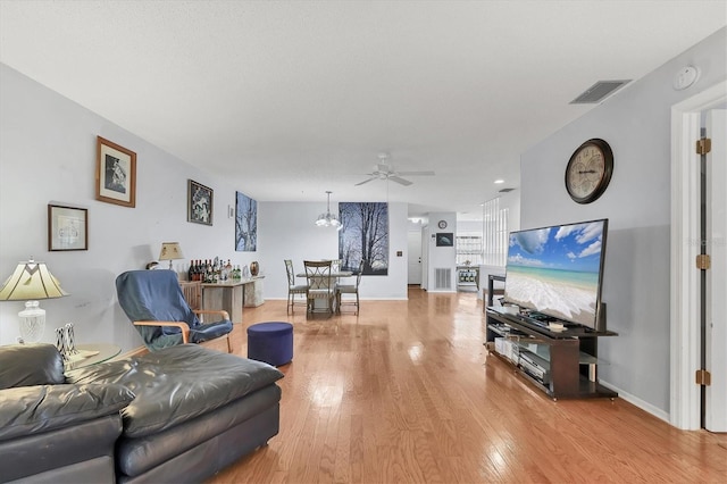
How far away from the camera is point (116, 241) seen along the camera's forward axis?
3406 millimetres

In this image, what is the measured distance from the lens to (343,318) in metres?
5.94

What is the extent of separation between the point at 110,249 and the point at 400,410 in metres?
3.29

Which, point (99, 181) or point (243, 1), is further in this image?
point (99, 181)

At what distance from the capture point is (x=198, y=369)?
76.4 inches

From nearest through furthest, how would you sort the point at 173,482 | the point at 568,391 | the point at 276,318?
1. the point at 173,482
2. the point at 568,391
3. the point at 276,318

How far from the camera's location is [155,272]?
3.56m

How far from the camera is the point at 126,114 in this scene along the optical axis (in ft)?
10.0

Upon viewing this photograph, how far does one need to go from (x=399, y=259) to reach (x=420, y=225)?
10.8ft

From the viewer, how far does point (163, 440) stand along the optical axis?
1.48 meters

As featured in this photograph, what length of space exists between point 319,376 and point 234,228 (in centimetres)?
452

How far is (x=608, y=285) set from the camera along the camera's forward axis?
2.80 meters

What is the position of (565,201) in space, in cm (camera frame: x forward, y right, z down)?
(338, 214, -43)

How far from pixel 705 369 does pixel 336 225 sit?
237 inches

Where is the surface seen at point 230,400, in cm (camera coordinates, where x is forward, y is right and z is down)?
(174, -73, 86)

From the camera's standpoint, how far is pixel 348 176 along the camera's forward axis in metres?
5.48

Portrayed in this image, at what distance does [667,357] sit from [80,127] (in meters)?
5.13

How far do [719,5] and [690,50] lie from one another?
460mm

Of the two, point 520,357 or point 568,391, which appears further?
point 520,357

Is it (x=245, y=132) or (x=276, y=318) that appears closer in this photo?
(x=245, y=132)

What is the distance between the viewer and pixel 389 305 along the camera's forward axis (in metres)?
7.45

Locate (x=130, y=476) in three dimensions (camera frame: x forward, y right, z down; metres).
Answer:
(1.39, -1.02, 1.03)

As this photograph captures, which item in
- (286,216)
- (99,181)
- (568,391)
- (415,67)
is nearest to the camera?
(415,67)
